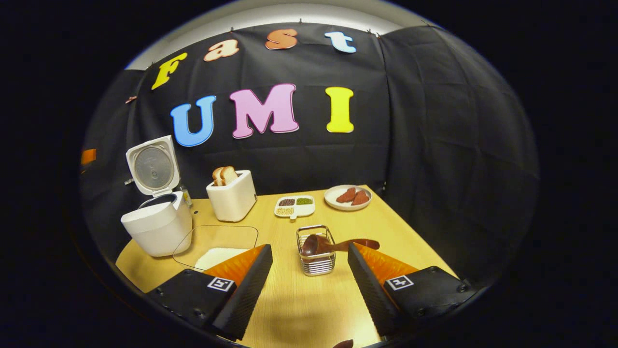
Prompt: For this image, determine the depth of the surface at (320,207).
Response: 588 millimeters

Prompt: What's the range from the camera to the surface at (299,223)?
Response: 501 millimeters

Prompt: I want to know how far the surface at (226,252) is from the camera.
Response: 352 millimeters

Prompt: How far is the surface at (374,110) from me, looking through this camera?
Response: 782 millimeters

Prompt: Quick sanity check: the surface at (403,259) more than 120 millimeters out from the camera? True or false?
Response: true

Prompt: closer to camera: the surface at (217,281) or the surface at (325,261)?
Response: the surface at (217,281)

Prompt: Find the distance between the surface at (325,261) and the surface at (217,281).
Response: 255 millimeters

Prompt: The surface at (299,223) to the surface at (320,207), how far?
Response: 125 millimeters

